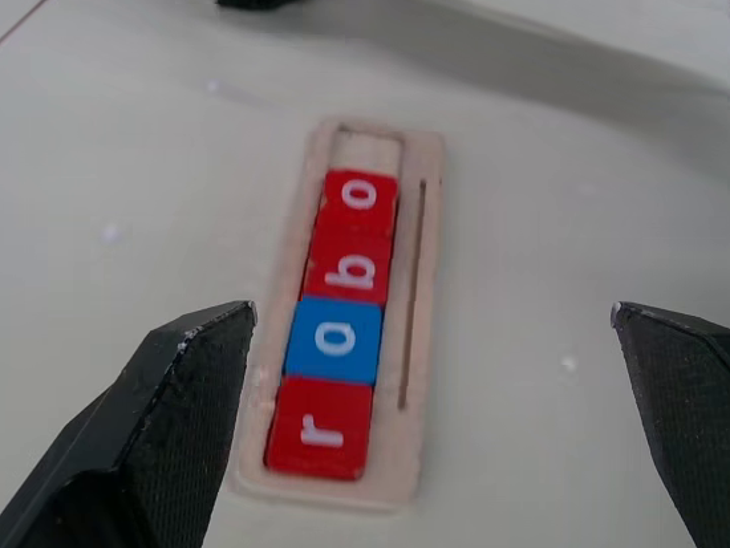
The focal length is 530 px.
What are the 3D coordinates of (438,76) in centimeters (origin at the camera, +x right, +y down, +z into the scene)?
(3.8, -10.2, 27.0)

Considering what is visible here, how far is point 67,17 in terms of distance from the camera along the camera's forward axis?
260mm

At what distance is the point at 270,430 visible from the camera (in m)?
0.163

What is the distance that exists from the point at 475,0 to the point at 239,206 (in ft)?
0.666

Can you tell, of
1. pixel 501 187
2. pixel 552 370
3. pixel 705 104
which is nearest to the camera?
pixel 552 370

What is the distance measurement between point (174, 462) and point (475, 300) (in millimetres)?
151

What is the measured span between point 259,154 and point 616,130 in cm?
17.5

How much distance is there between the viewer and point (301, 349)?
0.175 metres

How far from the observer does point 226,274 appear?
20.0cm

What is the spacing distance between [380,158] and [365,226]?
44 millimetres

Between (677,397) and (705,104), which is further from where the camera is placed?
(705,104)

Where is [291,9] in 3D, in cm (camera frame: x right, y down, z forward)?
(-3.9, -14.3, 28.5)

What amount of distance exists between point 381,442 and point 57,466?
11.9cm

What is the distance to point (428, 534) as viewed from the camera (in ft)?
0.514

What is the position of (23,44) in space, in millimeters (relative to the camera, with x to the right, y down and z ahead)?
(-157, -106, 247)

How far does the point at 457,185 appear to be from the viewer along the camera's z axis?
230mm

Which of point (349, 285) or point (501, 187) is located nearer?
point (349, 285)

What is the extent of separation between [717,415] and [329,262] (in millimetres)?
142

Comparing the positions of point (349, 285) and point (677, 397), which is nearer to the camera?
point (677, 397)

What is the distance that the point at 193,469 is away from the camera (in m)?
0.073

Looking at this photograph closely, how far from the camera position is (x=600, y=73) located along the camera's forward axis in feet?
0.932

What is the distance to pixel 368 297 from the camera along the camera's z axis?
0.188 metres

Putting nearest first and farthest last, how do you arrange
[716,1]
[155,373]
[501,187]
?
1. [155,373]
2. [501,187]
3. [716,1]
